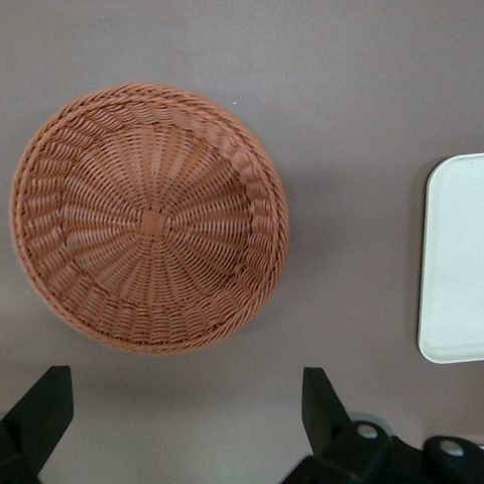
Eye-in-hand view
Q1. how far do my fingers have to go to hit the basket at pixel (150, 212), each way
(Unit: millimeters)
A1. Head 64 millimetres left, 45 millimetres up and 292 millimetres forward.

